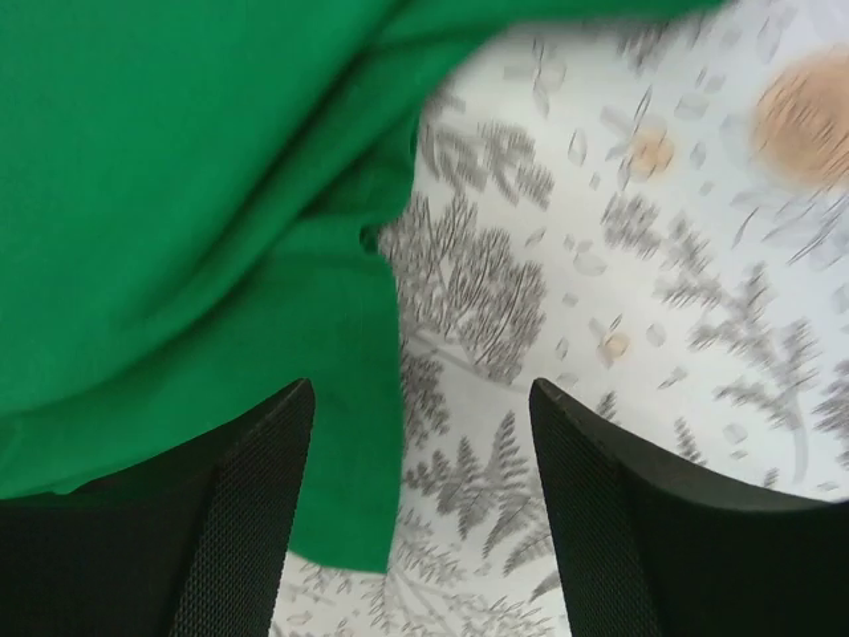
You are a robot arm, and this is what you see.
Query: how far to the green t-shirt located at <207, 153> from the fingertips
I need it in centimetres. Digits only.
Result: 8.9
